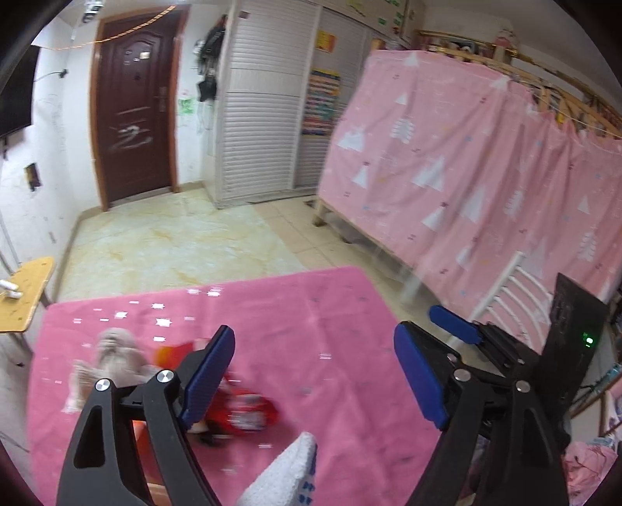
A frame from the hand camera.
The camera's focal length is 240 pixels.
Q: Where in the image do you see a pink star-print cloth, and how far from the camera (in cm)?
A: x=318, y=311, 33.6 cm
Q: Is the pink curtain at x=486, y=163 less than 48 cm away from where the picture was taken? Answer yes or no.
A: No
Q: Which is farther from the spot the photo was taken from, the spot at pixel x=353, y=353 or the spot at pixel x=373, y=171?
A: The spot at pixel x=373, y=171
Q: Please tell me the depth of the spot at pixel x=360, y=445 as seen from the camera.
A: 19.5 cm
